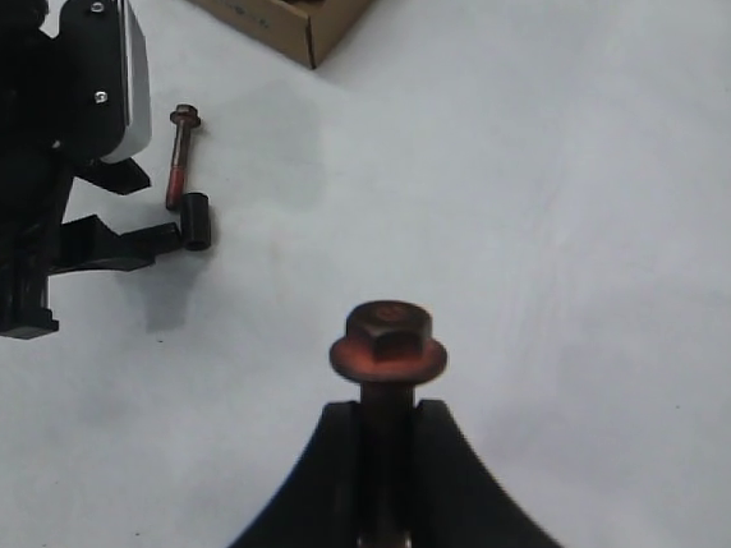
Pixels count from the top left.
Query: Tell me the distance from the camera to the sleeve at (197, 221). Answer in meters. Number only.
Result: 0.400
Query: Straight-line distance, the sleeve at (197, 221) to the loose bolt at (179, 153) in meters? Number only.
Result: 0.057
Query: how far apart the cardboard box at (286, 13) and the surface at (79, 54)
Answer in meters. Number only.
Result: 0.198
Query: From the surface at (237, 90), how far is the surface at (146, 235) in meters? Number only.
Result: 0.132
